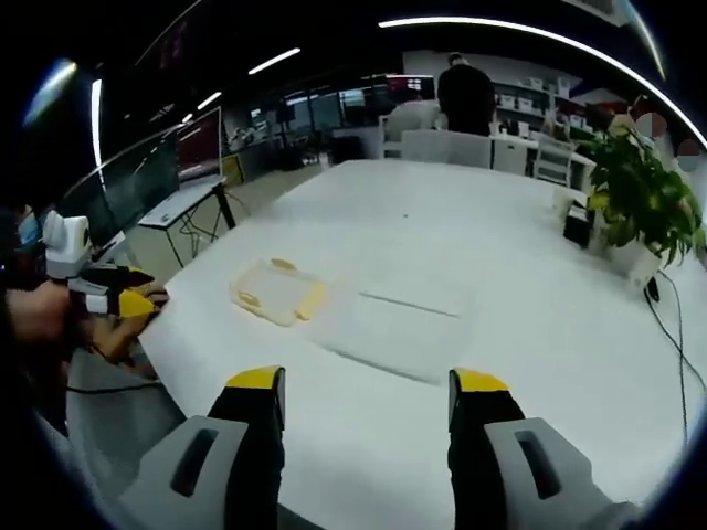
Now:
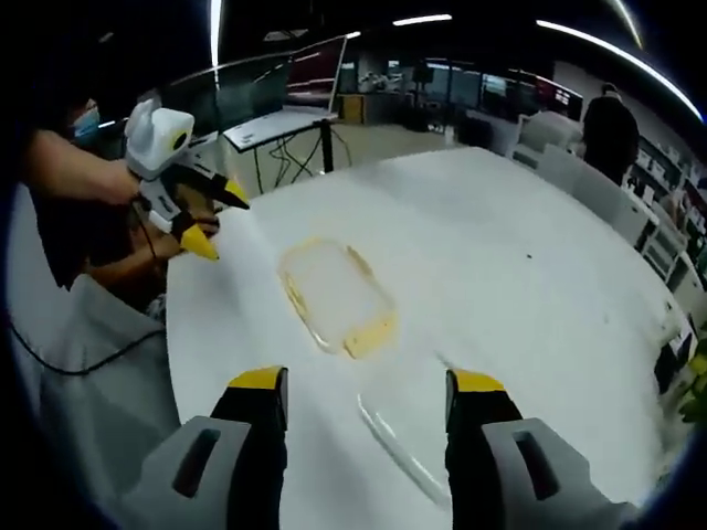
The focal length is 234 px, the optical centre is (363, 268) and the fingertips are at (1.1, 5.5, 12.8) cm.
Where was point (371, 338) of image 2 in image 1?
[312, 303]
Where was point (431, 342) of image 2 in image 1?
[354, 288]
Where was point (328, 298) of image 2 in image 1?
[273, 297]
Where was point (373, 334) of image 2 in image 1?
[312, 300]
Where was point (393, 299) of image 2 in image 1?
[318, 277]
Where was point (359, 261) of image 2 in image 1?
[283, 264]
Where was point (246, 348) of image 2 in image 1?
[232, 354]
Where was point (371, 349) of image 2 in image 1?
[315, 309]
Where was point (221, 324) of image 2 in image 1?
[204, 350]
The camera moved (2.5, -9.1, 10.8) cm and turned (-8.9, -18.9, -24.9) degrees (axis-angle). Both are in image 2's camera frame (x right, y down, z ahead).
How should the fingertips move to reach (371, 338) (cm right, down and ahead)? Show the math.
In image 1: (312, 303)
Lens distortion: small
Without the rotation = (312, 303) rotated by (8.9, 18.9, 24.9) degrees = (386, 259)
Shift in y = 259 − 338 = -79 px
Pixels from centre = 259 − 268 = -9 px
Depth = (focal length × move down − pixels from centre × move ahead) / shift = (234 × (-9.1) − (-9) × 10.8) / (-79) = (-2129.4 − (-97.2)) / (-79) = -2032.2 / (-79) = 25.7 cm
Right of the camera ≈ 0.9 cm
Down from the camera ≈ 7.9 cm
From the fingertips = (right, down, depth) − fingertips = (0.9, 7.9, 25.7) − (1.1, 5.5, 12.8) = (-0.2, 2.4, 12.9) cm
Between the fingers? no
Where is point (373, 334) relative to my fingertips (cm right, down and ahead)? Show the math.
In image 1: (312, 300)
Lens distortion: small
Without the rotation = (312, 300) rotated by (8.9, 18.9, 24.9) degrees = (387, 257)
Shift in y = 257 − 334 = -77 px
Pixels from centre = 257 − 268 = -11 px
Depth = (focal length × move down − pixels from centre × move ahead) / shift = (234 × (-9.1) − (-11) × 10.8) / (-77) = (-2129.4 − (-118.8)) / (-77) = -2010.6 / (-77) = 26.1 cm
Right of the camera ≈ 1.2 cm
Down from the camera ≈ 7.5 cm
From the fingertips = (right, down, depth) − fingertips = (1.2, 7.5, 26.1) − (1.1, 5.5, 12.8) = (0.1, 2.0, 13.3) cm
Between the fingers? no
